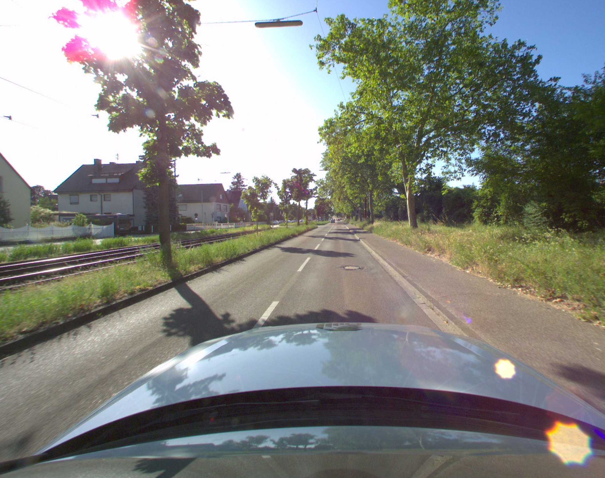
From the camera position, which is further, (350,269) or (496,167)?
(496,167)

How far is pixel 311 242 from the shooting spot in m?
18.7

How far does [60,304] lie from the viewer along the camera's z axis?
15.6 feet

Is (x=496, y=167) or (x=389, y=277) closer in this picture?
(x=389, y=277)

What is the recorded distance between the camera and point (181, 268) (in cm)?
820

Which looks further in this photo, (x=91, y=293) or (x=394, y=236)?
(x=394, y=236)

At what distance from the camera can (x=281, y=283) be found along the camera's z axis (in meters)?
6.81

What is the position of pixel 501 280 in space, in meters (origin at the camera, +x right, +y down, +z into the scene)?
(4.10, 0.85, 5.35)

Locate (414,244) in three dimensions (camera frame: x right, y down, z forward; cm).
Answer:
(467, 22, 1105)

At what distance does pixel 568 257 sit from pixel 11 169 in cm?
4092

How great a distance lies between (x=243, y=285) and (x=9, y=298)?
3.76 metres

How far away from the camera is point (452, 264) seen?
7.60 m

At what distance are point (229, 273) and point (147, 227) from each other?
35.7m

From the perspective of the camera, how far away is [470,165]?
13.8 metres

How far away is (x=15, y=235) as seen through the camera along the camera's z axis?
2405 cm

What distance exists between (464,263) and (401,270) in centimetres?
175

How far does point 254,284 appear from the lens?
681 centimetres

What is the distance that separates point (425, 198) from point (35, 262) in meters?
27.5

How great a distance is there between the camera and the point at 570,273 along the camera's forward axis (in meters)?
4.56

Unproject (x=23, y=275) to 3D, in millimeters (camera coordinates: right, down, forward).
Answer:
(-7911, 967, 9122)

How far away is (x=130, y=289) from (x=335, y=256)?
707cm

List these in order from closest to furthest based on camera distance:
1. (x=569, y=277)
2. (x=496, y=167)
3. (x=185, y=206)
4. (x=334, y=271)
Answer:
(x=569, y=277) → (x=334, y=271) → (x=496, y=167) → (x=185, y=206)

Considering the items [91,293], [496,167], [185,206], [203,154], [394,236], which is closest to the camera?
[91,293]
